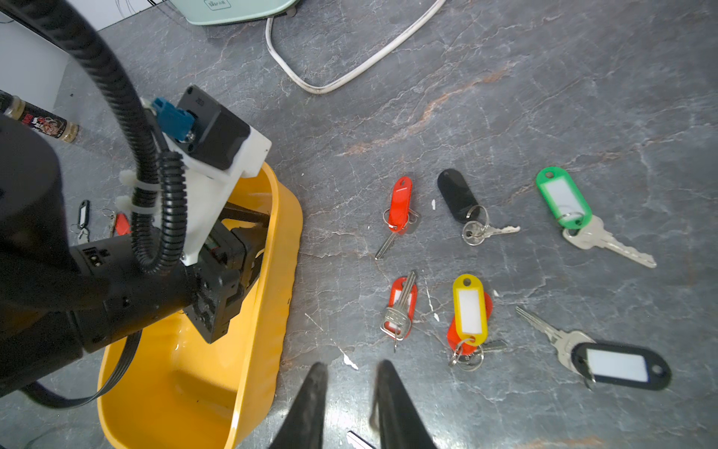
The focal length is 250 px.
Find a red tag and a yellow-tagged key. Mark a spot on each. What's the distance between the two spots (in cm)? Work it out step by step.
Red tag: at (397, 220), depth ~ 22.1 cm
Yellow-tagged key: at (469, 303), depth ~ 19.4 cm
Offset across the image ~ 7.9 cm
Depth offset = 22.1 - 19.4 = 2.7 cm
Total distance = sqrt(offset across the image**2 + depth offset**2) = sqrt(7.9**2 + 2.7**2) = 8.3 cm
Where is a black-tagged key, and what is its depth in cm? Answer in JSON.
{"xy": [617, 363], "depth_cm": 16.3}
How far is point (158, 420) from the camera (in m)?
0.24
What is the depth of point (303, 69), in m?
0.31
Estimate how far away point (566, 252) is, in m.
0.19
